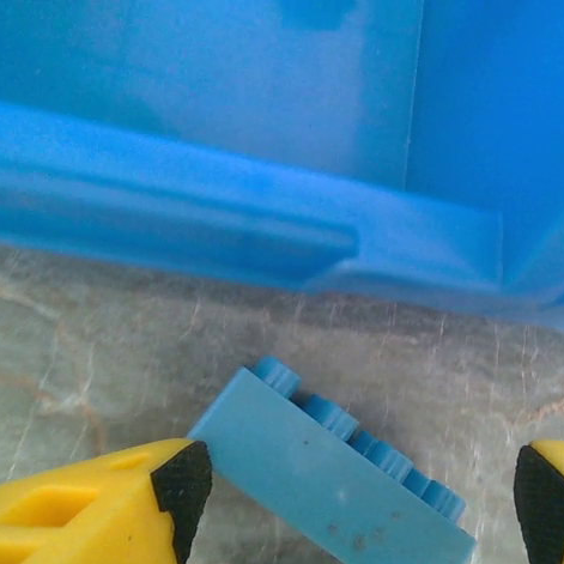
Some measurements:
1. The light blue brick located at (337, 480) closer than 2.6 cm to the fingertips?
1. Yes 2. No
1.
